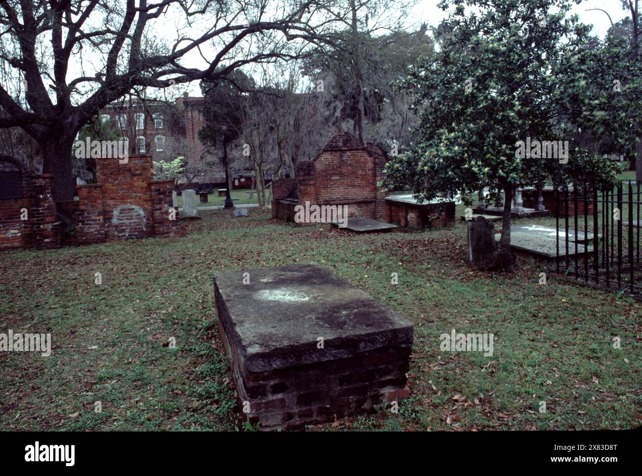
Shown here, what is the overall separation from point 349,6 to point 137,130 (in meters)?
11.6

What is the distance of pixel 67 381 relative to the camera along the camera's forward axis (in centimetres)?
463

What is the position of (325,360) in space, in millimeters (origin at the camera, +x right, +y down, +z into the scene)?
(36, 938, 3465)

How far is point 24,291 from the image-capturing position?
7.96m

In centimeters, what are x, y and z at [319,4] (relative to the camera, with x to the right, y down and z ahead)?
(-4, -748, 1443)

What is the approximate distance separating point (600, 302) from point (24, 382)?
7189 mm

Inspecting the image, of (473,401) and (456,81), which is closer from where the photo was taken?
(473,401)

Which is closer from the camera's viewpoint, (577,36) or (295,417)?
(295,417)

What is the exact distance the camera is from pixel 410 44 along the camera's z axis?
20.6 metres

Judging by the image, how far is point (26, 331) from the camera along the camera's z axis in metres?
6.00

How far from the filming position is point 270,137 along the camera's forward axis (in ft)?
76.2

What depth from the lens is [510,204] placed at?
27.2 feet

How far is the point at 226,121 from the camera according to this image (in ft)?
74.6

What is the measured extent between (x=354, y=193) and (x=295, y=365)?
13.0 meters

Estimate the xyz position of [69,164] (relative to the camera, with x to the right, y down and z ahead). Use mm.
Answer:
(-8752, -2559, 15664)

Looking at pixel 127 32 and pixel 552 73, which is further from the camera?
pixel 127 32

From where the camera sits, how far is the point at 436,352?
16.2 feet

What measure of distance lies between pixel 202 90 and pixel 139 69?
519 inches

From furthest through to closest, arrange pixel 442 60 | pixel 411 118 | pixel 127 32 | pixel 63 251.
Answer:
pixel 411 118
pixel 127 32
pixel 63 251
pixel 442 60

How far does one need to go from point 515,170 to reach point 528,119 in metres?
1.13

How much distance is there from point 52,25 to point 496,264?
13.2 m

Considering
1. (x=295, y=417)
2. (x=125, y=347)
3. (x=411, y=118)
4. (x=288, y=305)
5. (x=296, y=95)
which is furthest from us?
(x=411, y=118)
